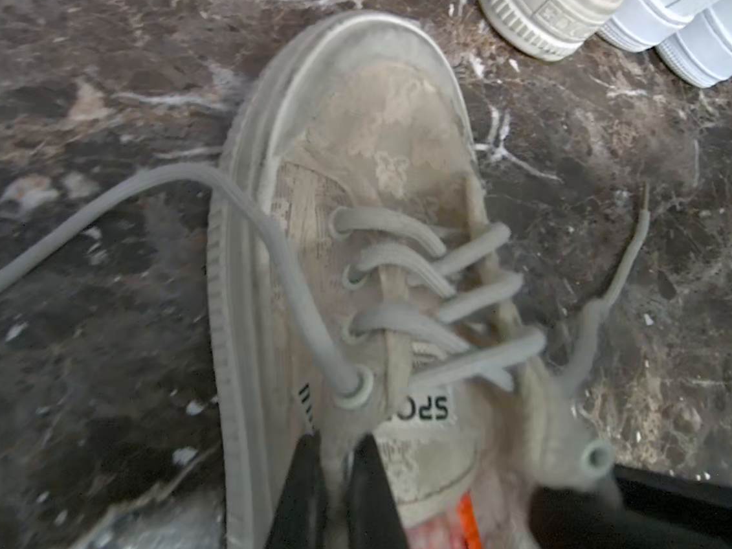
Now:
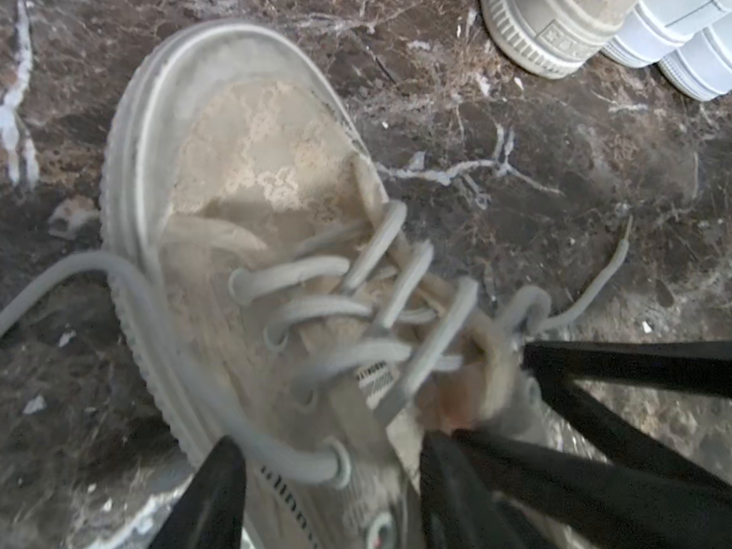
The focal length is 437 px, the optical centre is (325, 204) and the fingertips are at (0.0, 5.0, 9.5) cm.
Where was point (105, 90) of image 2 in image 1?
[65, 61]
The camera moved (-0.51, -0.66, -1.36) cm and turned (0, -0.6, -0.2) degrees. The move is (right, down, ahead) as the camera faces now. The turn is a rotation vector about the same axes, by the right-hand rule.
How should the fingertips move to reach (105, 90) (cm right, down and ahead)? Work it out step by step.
Match in image 1: (65, 61)
Lens distortion: small
With the camera's turn undone = (65, 61) rotated by (0, 0.6, 0.2) degrees = (72, 61)
Parallax in x = 72 - 105 = -33 px
Pixels from centre = 72 - 325 = -253 px
Depth = (focal length * move right - pixels from centre * move ahead) / parallax = (437 * (-0.51) - (-253) * (-1.36)) / (-33) = (-222.87 - 344.08) / (-33) = -566.95 / (-33) = 17.2 cm
Right of the camera: about -8.6 cm
Down from the camera: about -4.2 cm
From the fingertips = (right, down, depth) - fingertips = (-8.6, -4.2, 17.2) - (0.0, 5.0, 9.5) = (-8.6, -9.2, 7.7) cm
Between the fingers? no
